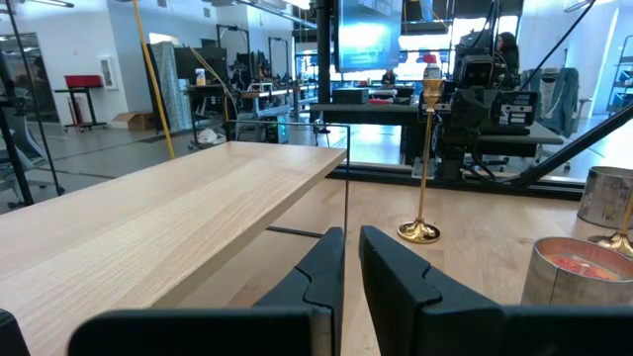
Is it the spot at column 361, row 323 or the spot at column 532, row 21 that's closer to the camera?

the spot at column 361, row 323

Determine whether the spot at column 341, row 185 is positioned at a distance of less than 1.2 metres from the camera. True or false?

true

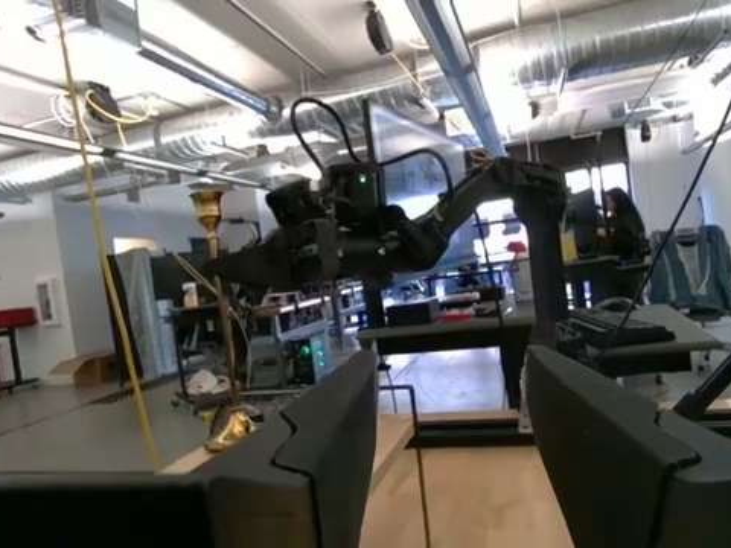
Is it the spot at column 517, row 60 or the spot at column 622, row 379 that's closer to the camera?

the spot at column 622, row 379

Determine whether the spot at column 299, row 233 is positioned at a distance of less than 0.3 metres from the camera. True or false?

false

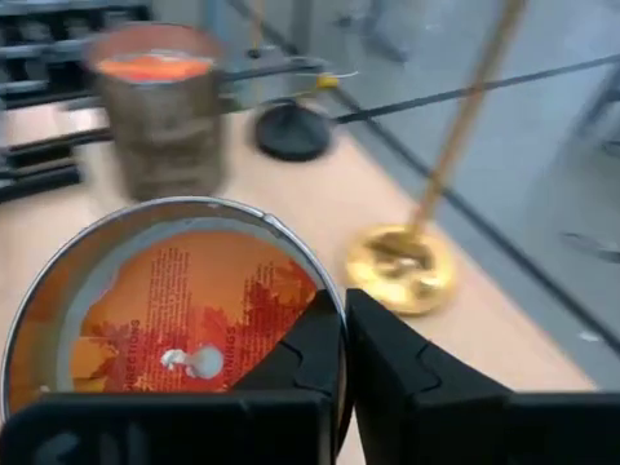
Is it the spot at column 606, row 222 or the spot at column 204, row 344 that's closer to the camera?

the spot at column 204, row 344

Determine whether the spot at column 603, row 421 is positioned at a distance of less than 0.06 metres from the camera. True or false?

true

